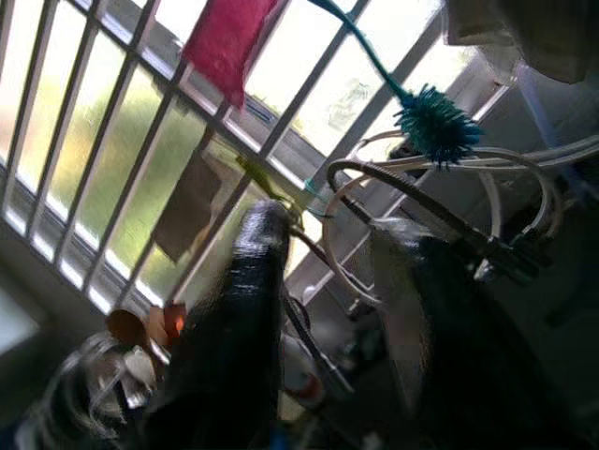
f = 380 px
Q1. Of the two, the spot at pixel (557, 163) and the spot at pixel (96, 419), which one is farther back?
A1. the spot at pixel (96, 419)

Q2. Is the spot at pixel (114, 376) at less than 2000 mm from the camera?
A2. yes

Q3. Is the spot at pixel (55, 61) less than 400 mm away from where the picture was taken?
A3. no

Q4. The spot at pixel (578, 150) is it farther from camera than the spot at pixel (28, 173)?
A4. no

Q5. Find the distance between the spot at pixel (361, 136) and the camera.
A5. 585 mm

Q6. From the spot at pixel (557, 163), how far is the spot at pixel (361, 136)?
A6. 271 mm

